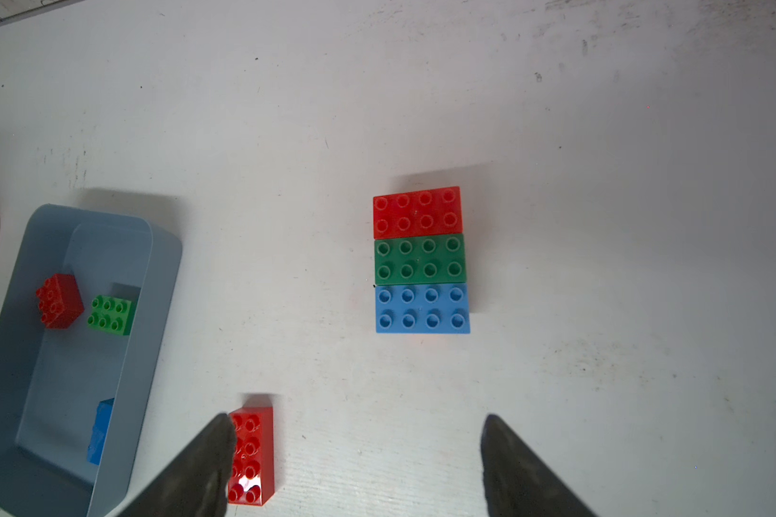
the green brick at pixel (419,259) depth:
22.6 centimeters
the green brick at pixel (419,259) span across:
3.1 centimeters
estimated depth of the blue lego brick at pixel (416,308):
22.1 centimeters
